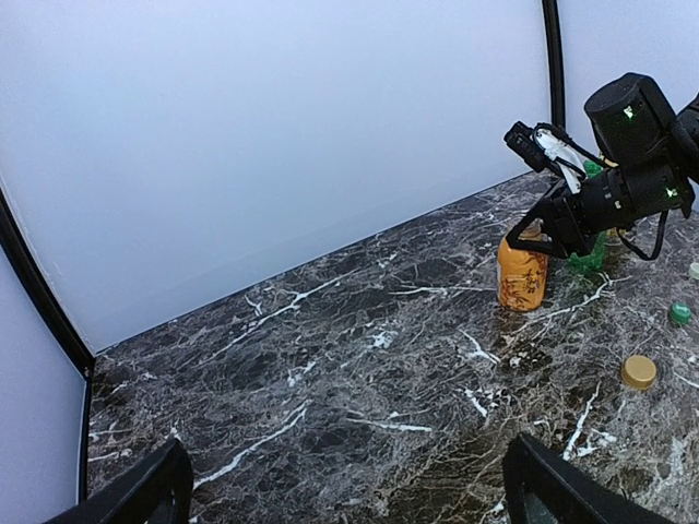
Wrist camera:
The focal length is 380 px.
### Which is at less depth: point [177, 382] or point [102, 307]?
point [177, 382]

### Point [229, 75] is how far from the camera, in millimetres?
about 496 millimetres

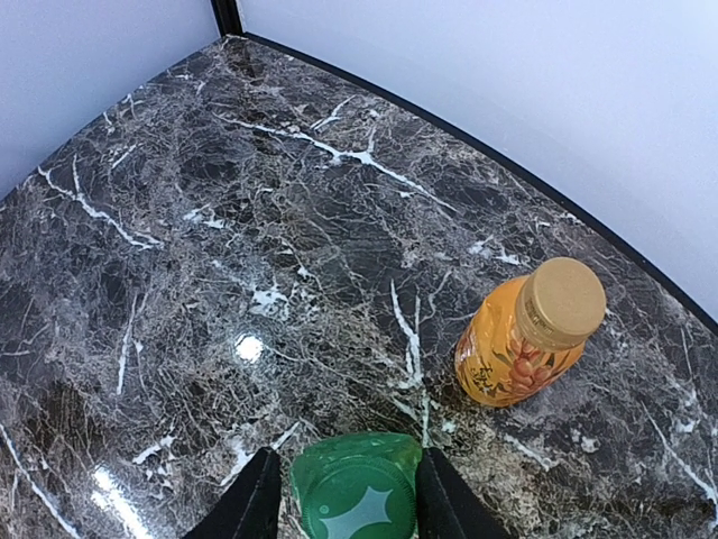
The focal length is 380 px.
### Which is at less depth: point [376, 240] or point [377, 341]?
point [377, 341]

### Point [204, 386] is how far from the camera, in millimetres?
about 254 millimetres

